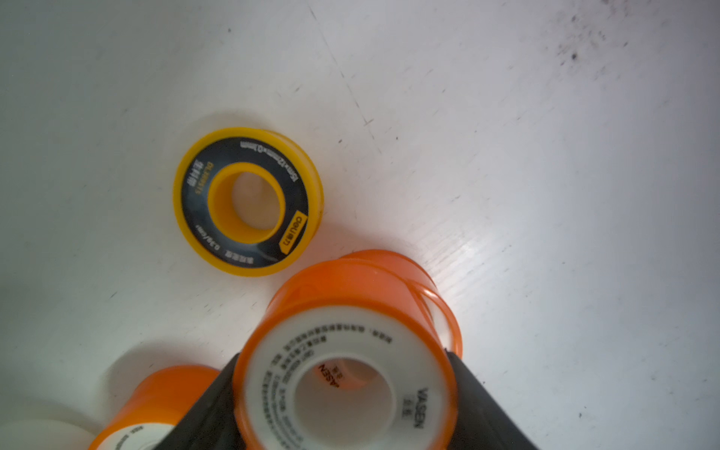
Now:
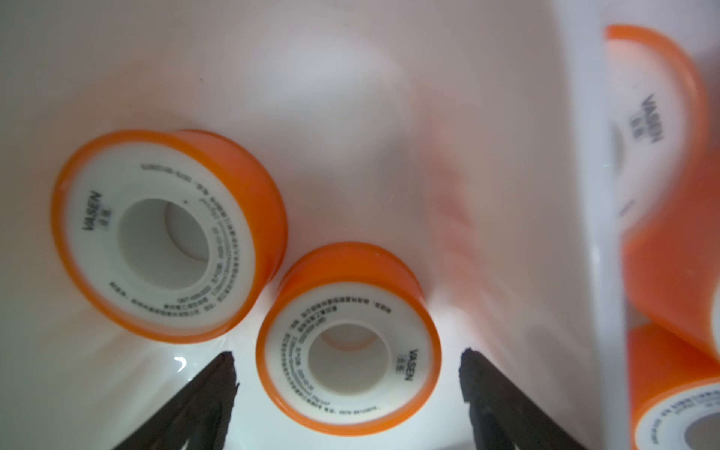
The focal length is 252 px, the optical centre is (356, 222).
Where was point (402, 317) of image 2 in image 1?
moved
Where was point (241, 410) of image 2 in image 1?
out of view
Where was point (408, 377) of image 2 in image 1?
moved
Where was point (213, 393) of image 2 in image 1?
on the gripper
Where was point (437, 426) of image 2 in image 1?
out of view
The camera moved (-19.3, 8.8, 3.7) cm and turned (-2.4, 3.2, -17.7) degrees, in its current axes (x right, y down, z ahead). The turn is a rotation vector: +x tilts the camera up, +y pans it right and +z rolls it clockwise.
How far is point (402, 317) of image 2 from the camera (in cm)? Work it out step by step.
Same point in image 1: it moved, so can't triangulate
Depth by eye ≈ 8.8 cm
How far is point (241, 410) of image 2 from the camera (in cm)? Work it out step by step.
Same point in image 1: out of view, so can't triangulate
Depth by eye ≈ 13.4 cm
